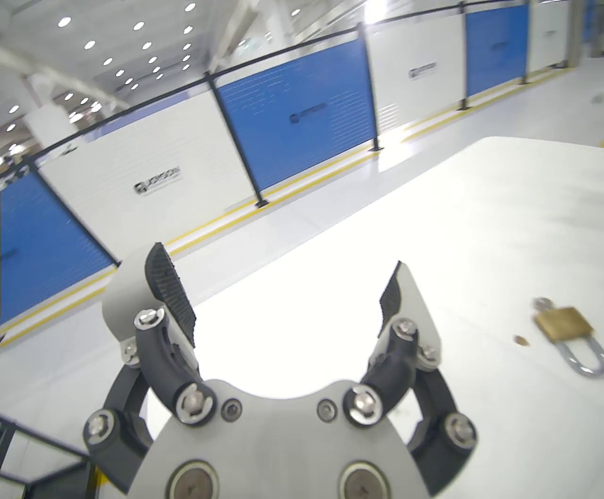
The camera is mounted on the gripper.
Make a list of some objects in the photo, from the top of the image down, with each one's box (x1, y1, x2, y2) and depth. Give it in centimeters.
- blue barrier panel: [466, 5, 528, 96]; 230.6 cm
- white barrier panel: [368, 15, 465, 133]; 219.3 cm
- blue barrier panel: [219, 40, 375, 190]; 196.1 cm
- white barrier panel: [41, 92, 253, 258]; 179.1 cm

